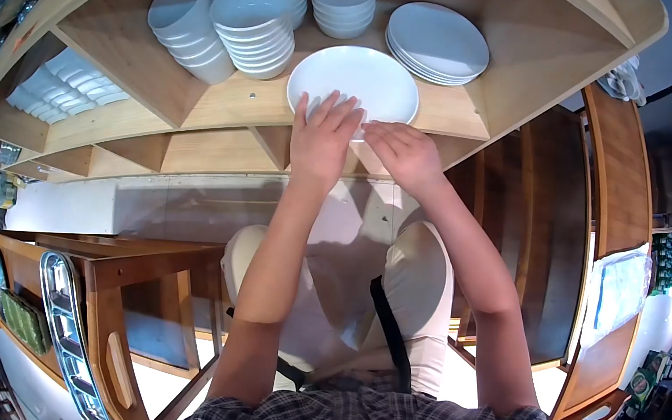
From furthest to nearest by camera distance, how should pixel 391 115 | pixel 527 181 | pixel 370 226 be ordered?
pixel 370 226 → pixel 527 181 → pixel 391 115

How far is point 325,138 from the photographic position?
0.321m

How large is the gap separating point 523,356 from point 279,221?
0.368 metres

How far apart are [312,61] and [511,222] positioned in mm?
634

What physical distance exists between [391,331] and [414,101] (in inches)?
16.93

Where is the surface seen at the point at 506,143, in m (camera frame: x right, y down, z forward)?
(0.499, -0.198, 0.662)

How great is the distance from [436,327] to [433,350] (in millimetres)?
52

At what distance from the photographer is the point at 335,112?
13.40 inches

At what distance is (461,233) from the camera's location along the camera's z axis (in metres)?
0.333

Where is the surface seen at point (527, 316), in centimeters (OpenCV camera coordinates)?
(38.3, 21.3, 40.8)

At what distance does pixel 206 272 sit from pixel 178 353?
0.176 meters

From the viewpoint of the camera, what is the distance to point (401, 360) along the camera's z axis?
1.470 ft

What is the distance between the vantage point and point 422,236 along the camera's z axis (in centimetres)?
58.4

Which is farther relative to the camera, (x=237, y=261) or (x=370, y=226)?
(x=370, y=226)

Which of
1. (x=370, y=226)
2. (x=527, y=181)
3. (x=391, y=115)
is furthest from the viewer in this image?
(x=370, y=226)

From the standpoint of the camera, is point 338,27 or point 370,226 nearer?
point 338,27

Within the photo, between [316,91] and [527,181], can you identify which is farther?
[527,181]

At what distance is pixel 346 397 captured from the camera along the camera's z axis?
256 mm

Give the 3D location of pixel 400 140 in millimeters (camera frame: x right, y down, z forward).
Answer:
(81, -88, 327)

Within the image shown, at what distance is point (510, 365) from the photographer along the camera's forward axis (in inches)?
9.14

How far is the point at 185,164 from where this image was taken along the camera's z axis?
778 mm

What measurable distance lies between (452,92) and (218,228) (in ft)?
2.539

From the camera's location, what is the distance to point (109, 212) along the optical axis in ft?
2.771
